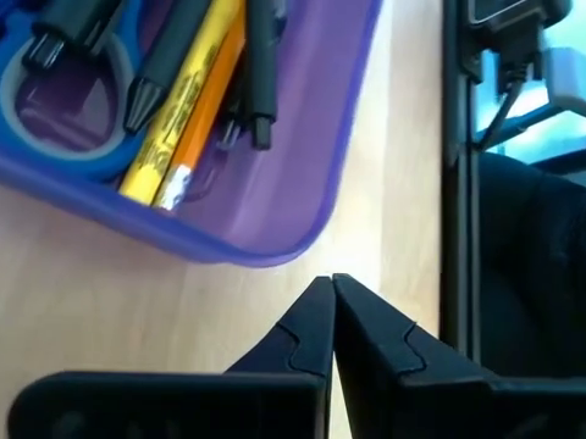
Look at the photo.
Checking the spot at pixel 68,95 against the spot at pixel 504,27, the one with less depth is the spot at pixel 68,95.
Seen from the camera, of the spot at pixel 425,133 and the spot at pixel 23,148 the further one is the spot at pixel 425,133.
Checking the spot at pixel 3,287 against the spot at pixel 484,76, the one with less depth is the spot at pixel 3,287.
